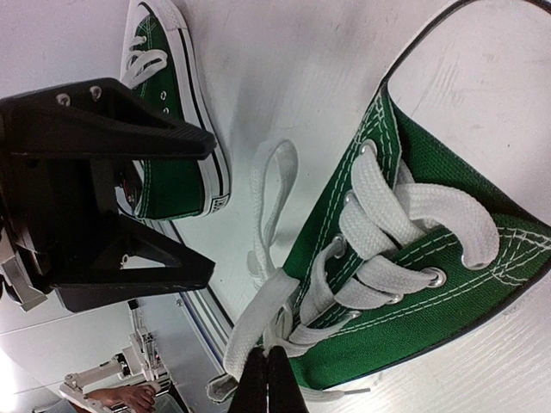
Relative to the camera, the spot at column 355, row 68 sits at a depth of 13.0 cm.
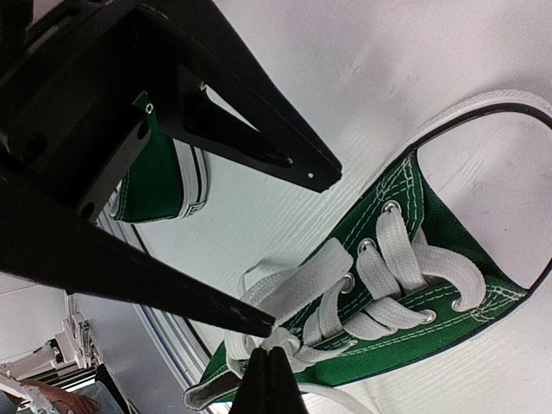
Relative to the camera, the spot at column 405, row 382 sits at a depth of 14.9 cm.
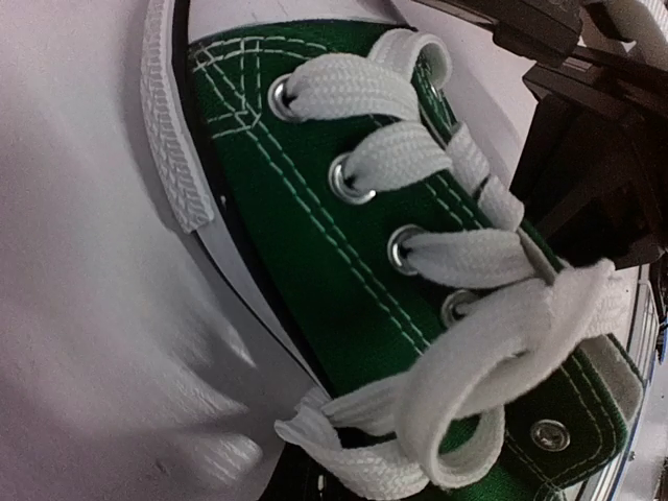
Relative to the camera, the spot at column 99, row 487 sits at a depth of 6.6 cm.
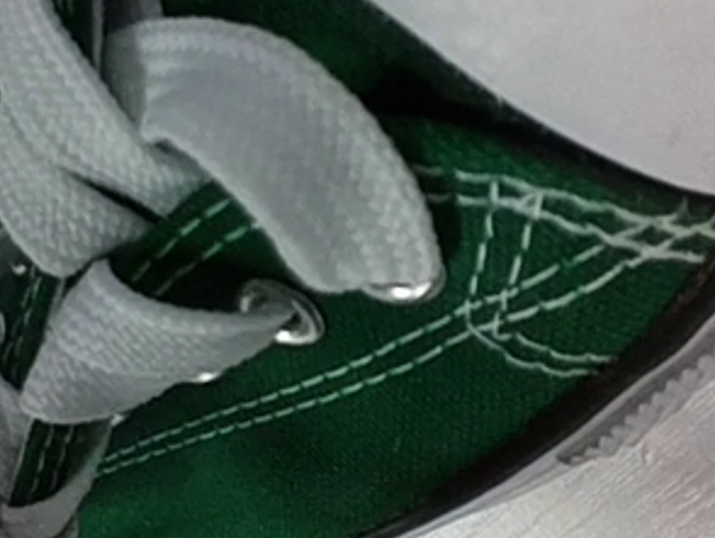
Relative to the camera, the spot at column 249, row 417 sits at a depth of 9.5 cm.
